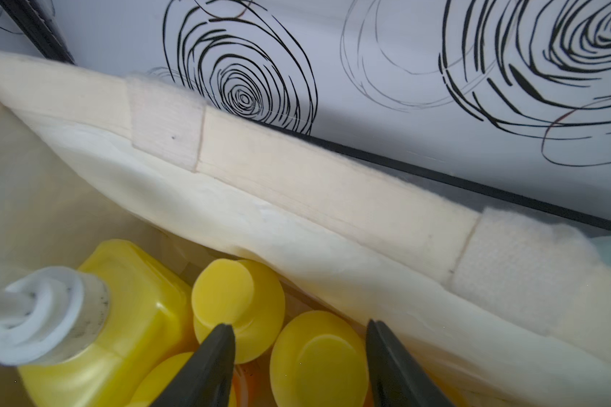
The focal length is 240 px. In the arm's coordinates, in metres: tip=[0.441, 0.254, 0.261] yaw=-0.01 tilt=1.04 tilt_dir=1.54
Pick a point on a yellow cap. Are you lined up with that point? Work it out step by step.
Yellow cap: at (238, 296)
Going straight down, the gripper lands at: (298, 341)
Offset right in the picture ≈ -0.028 m
Offset up in the picture ≈ 0.014 m
Picture right, in the arm's axes = (cos(yaw), sin(yaw)) = (cos(-0.01), sin(-0.01)) = (1.000, -0.010)
Picture up, in the arm's axes = (-sin(yaw), cos(yaw)) = (0.010, 1.000)
Move = offset right × picture right + offset up × picture up = -0.028 × (1.000, -0.010) + 0.014 × (0.010, 1.000) = (-0.028, 0.014) m
Goal = tip + move = (0.441, 0.254) + (-0.028, 0.014) = (0.413, 0.268) m
Distance to move = √((-0.028)² + 0.014²) = 0.031 m
Lined up (within 0.02 m)? 0.031 ≥ 0.02, so no
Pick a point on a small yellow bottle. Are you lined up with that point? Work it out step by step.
Small yellow bottle: at (134, 322)
Going straight down, the gripper lands at: (298, 341)
Offset right in the picture ≈ -0.082 m
Offset up in the picture ≈ 0.006 m
Picture right, in the arm's axes = (cos(yaw), sin(yaw)) = (cos(-0.01), sin(-0.01)) = (1.000, -0.010)
Picture up, in the arm's axes = (-sin(yaw), cos(yaw)) = (0.010, 1.000)
Move = offset right × picture right + offset up × picture up = -0.082 × (1.000, -0.010) + 0.006 × (0.010, 1.000) = (-0.082, 0.007) m
Goal = tip + move = (0.441, 0.254) + (-0.082, 0.007) = (0.359, 0.261) m
Distance to move = √((-0.082)² + 0.007²) = 0.082 m
Lined up (within 0.02 m)? 0.082 ≥ 0.02, so no
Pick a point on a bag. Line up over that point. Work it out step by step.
Bag: at (494, 290)
Going straight down, the gripper lands at: (298, 341)
Offset right in the picture ≈ 0.074 m
Offset up in the picture ≈ 0.014 m
Picture right, in the arm's axes = (cos(yaw), sin(yaw)) = (cos(-0.01), sin(-0.01)) = (1.000, -0.010)
Picture up, in the arm's axes = (-sin(yaw), cos(yaw)) = (0.010, 1.000)
Move = offset right × picture right + offset up × picture up = 0.074 × (1.000, -0.010) + 0.014 × (0.010, 1.000) = (0.074, 0.013) m
Goal = tip + move = (0.441, 0.254) + (0.074, 0.013) = (0.515, 0.267) m
Distance to move = √(0.074² + 0.013²) = 0.075 m
Lined up already (within 0.02 m)? 0.075 ≥ 0.02, so no
